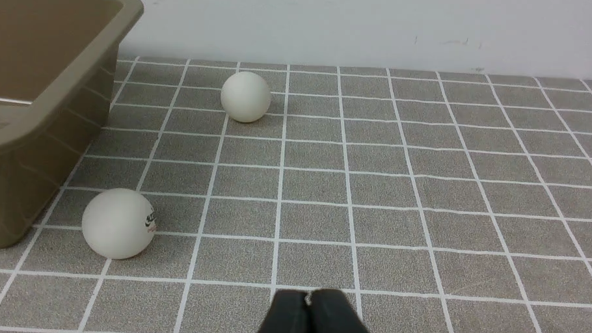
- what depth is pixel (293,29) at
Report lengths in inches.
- It's roughly 22.6 inches from the lens.
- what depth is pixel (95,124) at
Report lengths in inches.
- It's roughly 17.3 inches from the lens.
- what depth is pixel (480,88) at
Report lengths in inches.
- It's roughly 22.6 inches from the lens.
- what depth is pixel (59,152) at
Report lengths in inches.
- It's roughly 14.6 inches from the lens.
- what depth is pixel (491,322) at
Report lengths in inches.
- It's roughly 12.8 inches from the lens.
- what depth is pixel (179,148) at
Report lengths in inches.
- It's roughly 17.7 inches from the lens.
